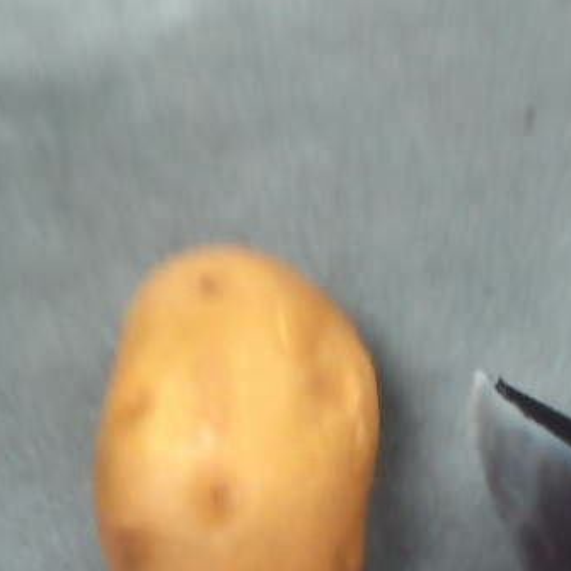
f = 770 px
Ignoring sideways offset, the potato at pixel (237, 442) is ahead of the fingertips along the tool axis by 1.1 cm.
